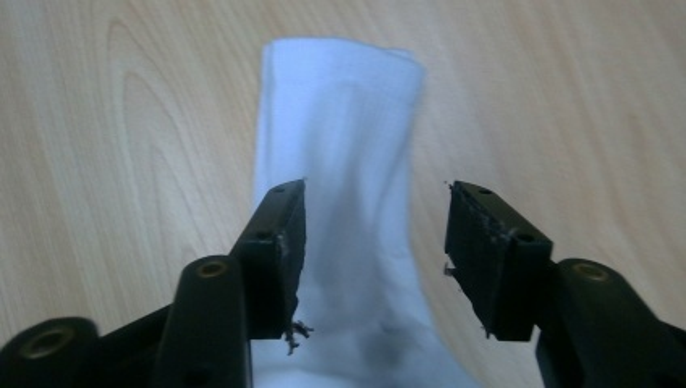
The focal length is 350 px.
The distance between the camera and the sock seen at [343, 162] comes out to 16.3 cm.
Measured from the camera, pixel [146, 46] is 16.8 cm away.
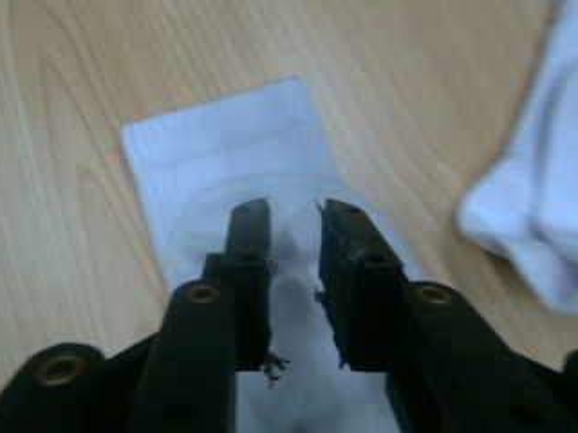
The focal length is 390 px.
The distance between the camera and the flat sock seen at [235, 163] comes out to 14.4 cm.
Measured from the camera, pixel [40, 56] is 14.3 cm away.
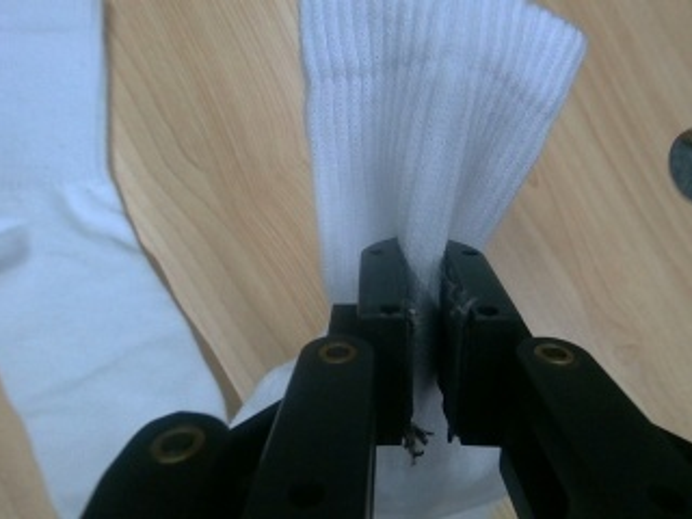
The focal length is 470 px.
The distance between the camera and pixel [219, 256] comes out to 23.5 cm.
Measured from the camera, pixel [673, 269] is 25.8 cm away.
